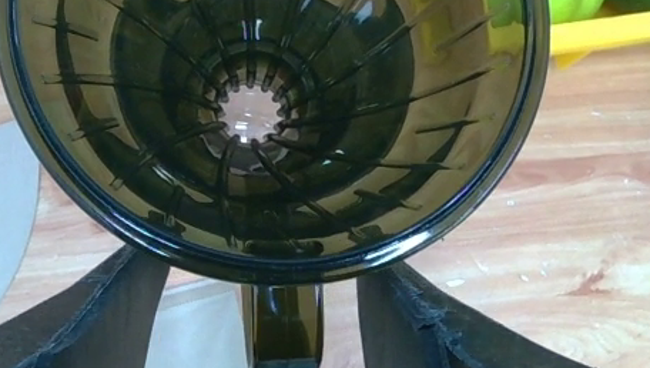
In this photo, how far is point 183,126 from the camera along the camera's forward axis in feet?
0.572

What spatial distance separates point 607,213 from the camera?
0.353m

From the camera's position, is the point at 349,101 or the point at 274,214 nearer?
the point at 274,214

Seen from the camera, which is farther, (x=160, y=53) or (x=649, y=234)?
(x=649, y=234)

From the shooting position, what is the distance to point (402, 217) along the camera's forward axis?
119 mm

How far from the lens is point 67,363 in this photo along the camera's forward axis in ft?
0.253

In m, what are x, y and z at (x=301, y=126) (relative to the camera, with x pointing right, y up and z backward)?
(-0.008, 0.018, -0.190)

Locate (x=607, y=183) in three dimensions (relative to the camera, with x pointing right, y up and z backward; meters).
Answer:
(0.154, 0.000, -0.357)

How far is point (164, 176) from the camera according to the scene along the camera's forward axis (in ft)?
0.502

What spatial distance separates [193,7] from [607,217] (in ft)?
0.903

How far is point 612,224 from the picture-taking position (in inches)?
13.89

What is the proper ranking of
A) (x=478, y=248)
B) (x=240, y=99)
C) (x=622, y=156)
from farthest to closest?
1. (x=622, y=156)
2. (x=478, y=248)
3. (x=240, y=99)

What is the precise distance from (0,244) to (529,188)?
10.95 inches

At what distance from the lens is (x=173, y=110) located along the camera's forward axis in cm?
17.0

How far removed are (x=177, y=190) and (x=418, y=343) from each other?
7.7 centimetres

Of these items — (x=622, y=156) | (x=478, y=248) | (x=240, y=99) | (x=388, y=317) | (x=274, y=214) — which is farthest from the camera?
(x=622, y=156)

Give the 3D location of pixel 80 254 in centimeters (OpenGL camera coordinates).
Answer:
(-12.3, -3.5, -29.8)

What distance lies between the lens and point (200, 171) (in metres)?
0.170

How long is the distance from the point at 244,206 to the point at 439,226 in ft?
0.202

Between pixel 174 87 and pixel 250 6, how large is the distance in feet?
0.102

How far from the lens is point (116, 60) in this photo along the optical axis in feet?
0.479

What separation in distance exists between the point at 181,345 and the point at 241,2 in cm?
19.0

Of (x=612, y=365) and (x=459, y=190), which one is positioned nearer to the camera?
(x=459, y=190)
